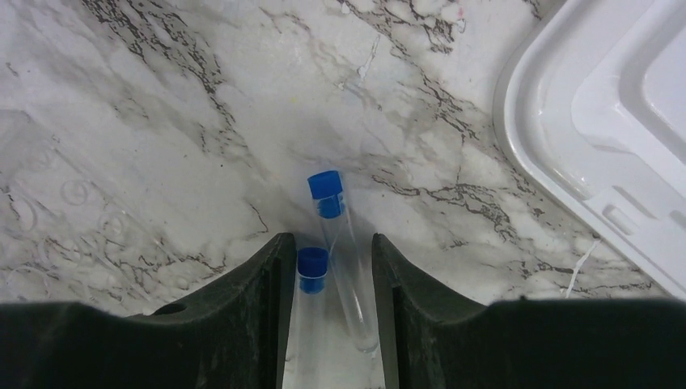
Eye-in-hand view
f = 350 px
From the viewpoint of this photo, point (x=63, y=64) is 13.4 centimeters away.
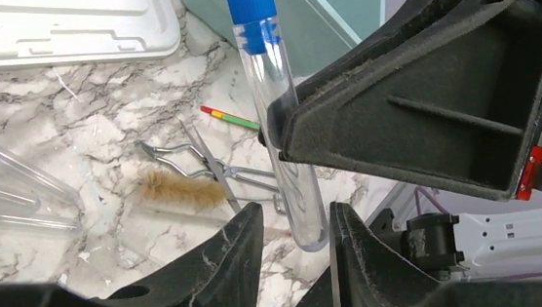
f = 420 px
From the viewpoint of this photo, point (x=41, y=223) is 32.1 centimeters away.
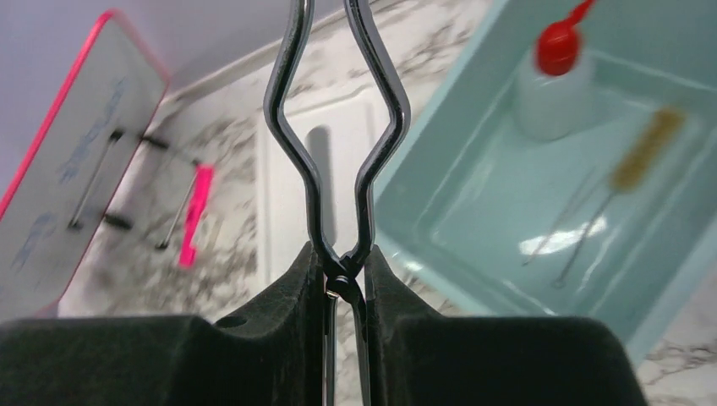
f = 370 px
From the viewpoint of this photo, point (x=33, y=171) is 36.2 centimeters away.
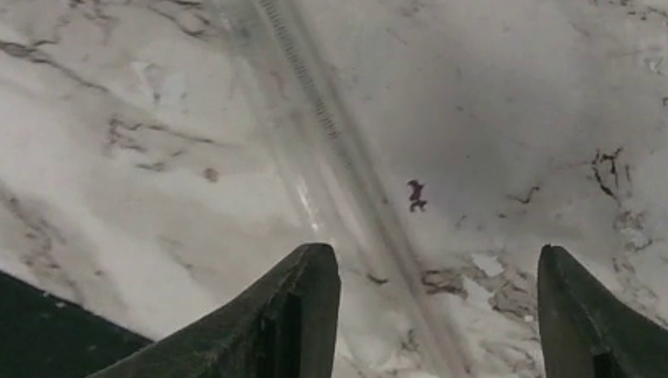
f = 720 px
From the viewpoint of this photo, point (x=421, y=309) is 19.6 centimeters away.
